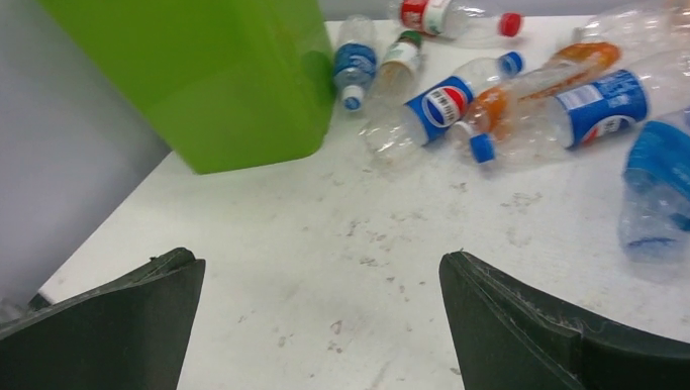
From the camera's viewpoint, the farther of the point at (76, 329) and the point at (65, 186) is the point at (65, 186).
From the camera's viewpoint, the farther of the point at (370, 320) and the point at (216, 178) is the point at (216, 178).
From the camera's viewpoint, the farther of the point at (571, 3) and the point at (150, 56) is the point at (571, 3).
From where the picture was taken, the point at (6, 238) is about 61.8 centimeters away.
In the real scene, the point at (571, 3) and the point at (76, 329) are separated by 73.5 centimeters, point to point.
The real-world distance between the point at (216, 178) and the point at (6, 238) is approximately 31.8 centimeters.
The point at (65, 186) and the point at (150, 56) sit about 30.1 centimeters from each other.
